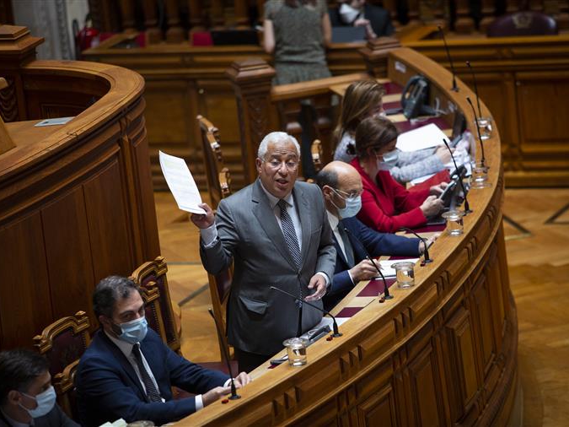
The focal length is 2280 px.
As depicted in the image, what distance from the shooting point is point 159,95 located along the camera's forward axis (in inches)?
724

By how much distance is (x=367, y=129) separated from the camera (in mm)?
10305

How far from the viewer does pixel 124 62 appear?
1845 centimetres

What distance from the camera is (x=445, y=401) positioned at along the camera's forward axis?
8.61 m

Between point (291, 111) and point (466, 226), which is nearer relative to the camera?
point (466, 226)

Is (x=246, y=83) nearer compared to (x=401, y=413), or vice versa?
(x=401, y=413)

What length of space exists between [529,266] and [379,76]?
1980 millimetres

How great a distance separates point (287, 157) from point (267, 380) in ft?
6.23

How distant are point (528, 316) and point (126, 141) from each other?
3.76 metres

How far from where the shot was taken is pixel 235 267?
8.82 m

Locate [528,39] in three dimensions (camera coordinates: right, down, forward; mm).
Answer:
(1777, -1270, 16609)

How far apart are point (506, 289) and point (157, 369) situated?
3.36 meters

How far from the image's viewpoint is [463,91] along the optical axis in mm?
13179

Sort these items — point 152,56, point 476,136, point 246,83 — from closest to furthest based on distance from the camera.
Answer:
point 476,136 → point 246,83 → point 152,56

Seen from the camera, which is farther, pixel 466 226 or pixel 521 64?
pixel 521 64

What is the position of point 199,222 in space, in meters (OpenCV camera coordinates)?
(-0.30, 0.03, 8.06)

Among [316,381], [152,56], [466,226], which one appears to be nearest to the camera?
[316,381]

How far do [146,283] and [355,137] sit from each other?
5.68ft

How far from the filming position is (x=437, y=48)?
664 inches

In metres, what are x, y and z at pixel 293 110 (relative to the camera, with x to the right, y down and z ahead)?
(0.06, -0.68, 14.89)

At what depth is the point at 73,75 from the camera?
11.5m

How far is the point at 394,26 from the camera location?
62.2ft

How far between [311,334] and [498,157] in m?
3.44
